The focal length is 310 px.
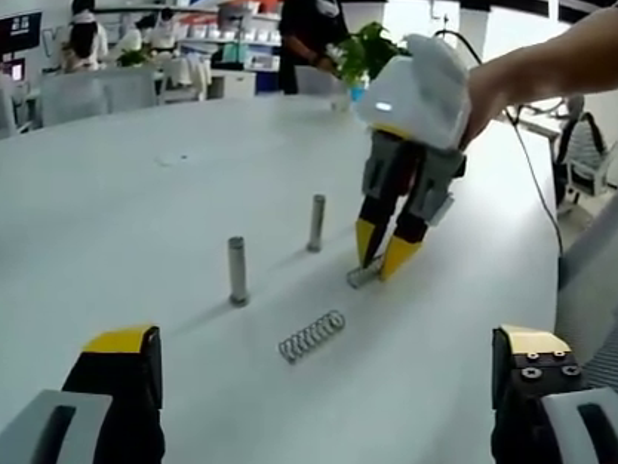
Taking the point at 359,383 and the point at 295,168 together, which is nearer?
the point at 359,383

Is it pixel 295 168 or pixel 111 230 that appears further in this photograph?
pixel 295 168

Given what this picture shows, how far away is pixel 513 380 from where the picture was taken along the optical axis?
69mm

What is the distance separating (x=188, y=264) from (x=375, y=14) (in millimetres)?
5387

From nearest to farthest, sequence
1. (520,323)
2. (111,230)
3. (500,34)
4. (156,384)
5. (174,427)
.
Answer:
1. (156,384)
2. (174,427)
3. (520,323)
4. (111,230)
5. (500,34)

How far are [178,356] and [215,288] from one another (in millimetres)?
77

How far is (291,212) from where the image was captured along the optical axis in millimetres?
391

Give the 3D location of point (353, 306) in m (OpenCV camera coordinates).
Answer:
(0.037, 0.063, 0.257)

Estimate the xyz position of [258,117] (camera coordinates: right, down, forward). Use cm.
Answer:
(-15.6, -34.7, 90.7)

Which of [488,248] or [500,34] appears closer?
[488,248]

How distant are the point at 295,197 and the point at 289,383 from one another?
28.3 centimetres

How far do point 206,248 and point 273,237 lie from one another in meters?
0.072

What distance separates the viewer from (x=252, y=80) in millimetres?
3205

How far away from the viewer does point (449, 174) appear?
0.729 ft

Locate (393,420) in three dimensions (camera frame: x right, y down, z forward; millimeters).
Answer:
(51, 119, 165)

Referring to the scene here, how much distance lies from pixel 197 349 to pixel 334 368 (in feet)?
0.311

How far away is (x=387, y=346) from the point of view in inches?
8.66

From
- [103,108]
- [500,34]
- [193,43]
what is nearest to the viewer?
[103,108]

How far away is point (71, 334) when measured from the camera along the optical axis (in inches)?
7.11

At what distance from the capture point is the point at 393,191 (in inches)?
10.32

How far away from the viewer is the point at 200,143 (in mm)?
625

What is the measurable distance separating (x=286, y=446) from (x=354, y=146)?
655 mm

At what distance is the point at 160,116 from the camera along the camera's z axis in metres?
0.860
